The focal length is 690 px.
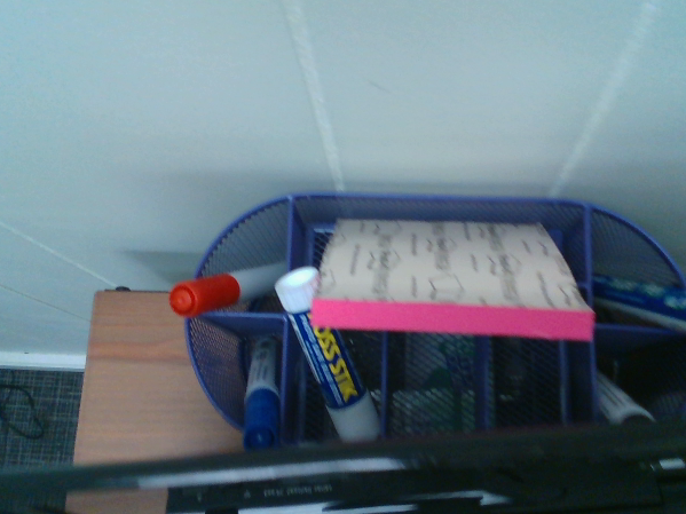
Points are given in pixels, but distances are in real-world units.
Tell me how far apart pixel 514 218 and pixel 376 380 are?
100 mm

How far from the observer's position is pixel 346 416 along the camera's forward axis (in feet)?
1.008

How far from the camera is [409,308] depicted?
0.251 m

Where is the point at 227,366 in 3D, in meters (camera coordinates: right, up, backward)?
(-0.057, -0.054, -0.343)

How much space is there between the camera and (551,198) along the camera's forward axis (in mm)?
294

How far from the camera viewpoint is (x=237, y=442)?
1.283ft

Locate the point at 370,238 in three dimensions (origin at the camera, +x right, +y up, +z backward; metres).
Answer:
(0.012, 0.008, -0.306)

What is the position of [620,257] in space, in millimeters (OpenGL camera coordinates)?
(130, 0, -327)

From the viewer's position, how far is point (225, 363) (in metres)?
0.341

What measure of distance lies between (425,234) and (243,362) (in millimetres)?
118

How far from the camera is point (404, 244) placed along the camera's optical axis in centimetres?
30.1

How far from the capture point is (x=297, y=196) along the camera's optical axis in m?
0.310

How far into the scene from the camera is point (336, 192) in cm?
30.7

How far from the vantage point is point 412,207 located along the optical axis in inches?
12.29

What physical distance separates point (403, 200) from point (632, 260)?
11.3 cm
